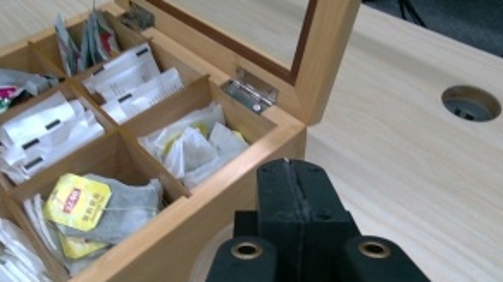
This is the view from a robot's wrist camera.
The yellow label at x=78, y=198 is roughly 3.1 centimeters across.
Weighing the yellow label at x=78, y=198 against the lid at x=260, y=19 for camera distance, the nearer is the yellow label.
